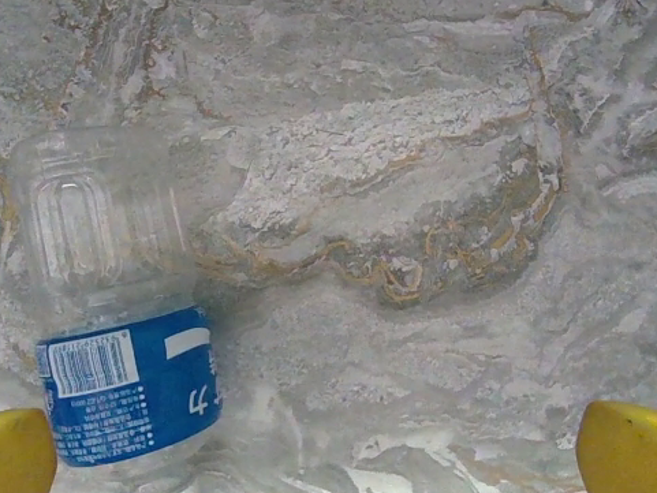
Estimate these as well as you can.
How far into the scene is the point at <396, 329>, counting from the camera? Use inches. 9.8 inches
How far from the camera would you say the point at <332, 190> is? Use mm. 248 millimetres
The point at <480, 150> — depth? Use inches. 9.9 inches
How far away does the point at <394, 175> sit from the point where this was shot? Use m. 0.250 metres
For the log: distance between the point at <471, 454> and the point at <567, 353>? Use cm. 6.5 centimetres
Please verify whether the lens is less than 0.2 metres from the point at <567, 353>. no
